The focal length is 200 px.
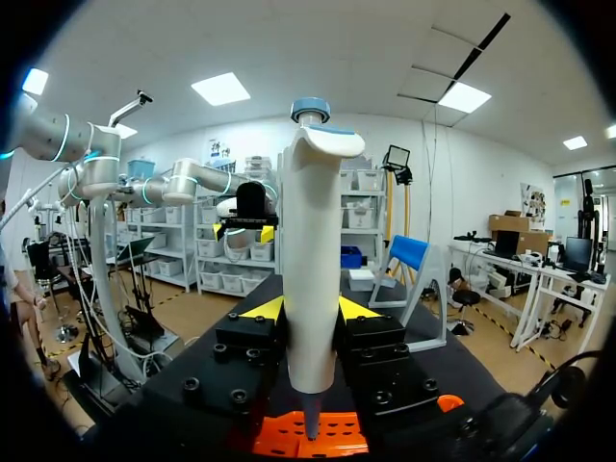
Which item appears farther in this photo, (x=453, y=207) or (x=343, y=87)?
(x=453, y=207)

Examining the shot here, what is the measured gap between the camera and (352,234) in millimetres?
2702

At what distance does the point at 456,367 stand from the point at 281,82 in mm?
2650

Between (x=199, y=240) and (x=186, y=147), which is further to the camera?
(x=186, y=147)

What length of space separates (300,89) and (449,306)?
3307 mm

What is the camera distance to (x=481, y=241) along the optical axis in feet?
5.74

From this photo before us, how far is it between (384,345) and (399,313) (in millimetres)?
655

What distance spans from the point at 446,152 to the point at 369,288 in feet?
9.40

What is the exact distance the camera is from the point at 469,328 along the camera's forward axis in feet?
4.54

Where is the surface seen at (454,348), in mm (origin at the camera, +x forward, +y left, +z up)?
(342, -356, -308)

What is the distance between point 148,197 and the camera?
68.4 centimetres

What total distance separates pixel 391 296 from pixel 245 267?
7.511 feet

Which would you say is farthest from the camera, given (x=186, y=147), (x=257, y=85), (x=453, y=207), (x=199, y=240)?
(x=186, y=147)

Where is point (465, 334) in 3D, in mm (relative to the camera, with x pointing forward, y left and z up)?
(1335, -1487, -1057)

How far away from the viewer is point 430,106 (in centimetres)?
207.6

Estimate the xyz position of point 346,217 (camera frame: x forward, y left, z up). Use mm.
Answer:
(2216, -372, 96)

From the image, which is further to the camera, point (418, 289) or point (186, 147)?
point (186, 147)

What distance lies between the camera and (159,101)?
1.79m

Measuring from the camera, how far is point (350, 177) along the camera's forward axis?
7.230 ft

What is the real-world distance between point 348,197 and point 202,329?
2.15 m

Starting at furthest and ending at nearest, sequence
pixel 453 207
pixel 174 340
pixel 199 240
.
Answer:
pixel 453 207 → pixel 199 240 → pixel 174 340

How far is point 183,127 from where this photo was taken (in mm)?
2747

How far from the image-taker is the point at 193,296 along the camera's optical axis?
7.456 feet
